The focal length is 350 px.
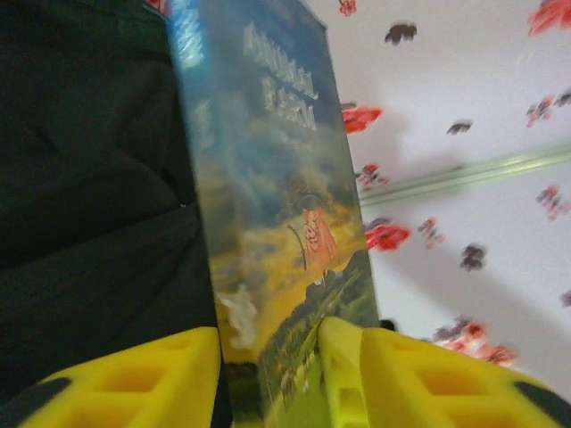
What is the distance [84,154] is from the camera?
224 mm

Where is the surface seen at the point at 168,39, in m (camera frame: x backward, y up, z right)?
(-0.343, 0.172, -0.116)

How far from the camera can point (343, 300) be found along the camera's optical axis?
156 mm

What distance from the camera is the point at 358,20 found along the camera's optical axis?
0.447 m

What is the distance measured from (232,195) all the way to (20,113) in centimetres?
18.5

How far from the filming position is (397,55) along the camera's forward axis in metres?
0.501

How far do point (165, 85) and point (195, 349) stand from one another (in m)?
0.306

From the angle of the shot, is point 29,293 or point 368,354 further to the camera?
point 29,293

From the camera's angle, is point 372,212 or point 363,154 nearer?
point 363,154

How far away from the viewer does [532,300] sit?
667mm

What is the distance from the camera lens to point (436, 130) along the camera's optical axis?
0.663m

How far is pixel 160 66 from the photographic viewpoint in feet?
1.072

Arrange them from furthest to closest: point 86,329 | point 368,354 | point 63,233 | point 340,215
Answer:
point 86,329
point 63,233
point 340,215
point 368,354

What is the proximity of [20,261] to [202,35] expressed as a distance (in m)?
0.182

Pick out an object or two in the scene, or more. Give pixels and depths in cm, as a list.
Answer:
- book [268, 196]: 11.0 cm

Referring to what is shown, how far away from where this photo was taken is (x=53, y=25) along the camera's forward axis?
24.0cm

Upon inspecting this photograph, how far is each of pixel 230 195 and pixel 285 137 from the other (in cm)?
4.8

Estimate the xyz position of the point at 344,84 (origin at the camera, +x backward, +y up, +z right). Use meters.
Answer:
(-0.542, 0.201, 0.092)
